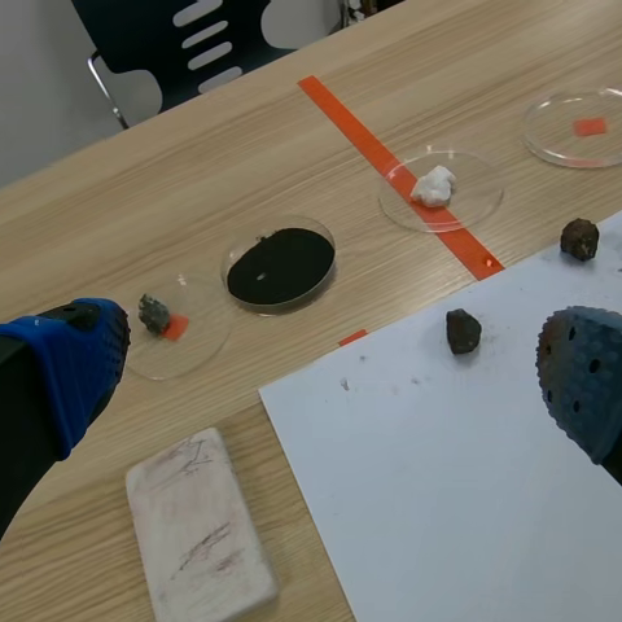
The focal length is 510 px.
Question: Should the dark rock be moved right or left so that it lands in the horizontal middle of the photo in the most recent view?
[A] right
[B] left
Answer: [A]

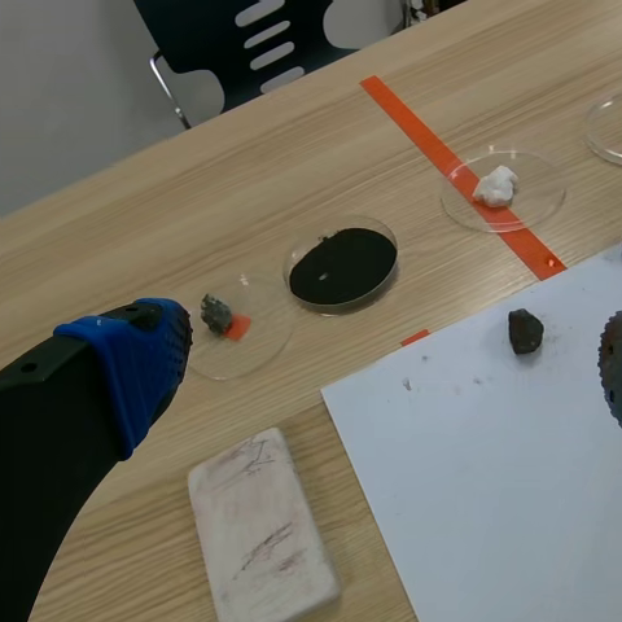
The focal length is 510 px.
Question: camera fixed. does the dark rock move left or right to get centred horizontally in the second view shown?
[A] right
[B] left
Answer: [A]

